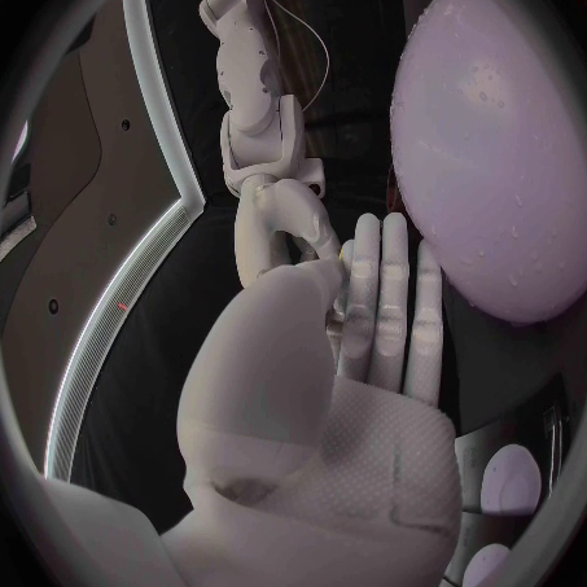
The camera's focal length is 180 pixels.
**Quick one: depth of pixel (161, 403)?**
Roughly 22.7 inches

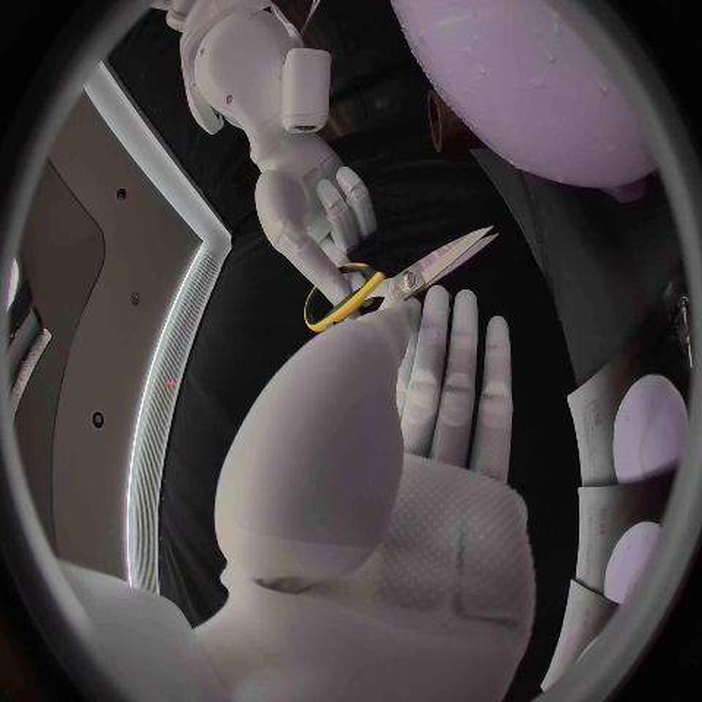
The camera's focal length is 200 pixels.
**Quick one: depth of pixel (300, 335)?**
Roughly 29.0 inches

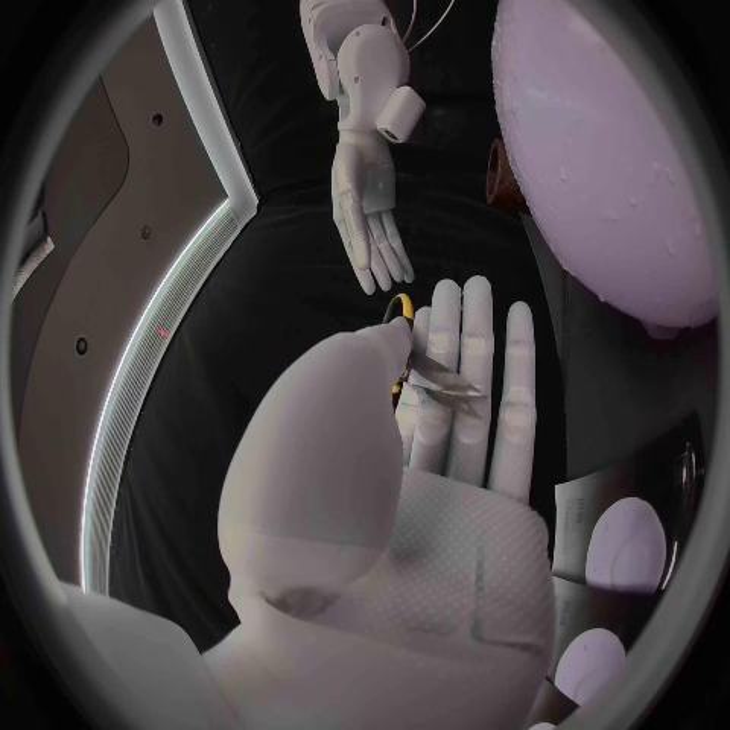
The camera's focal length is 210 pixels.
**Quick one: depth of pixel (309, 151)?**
Roughly 35.5 inches

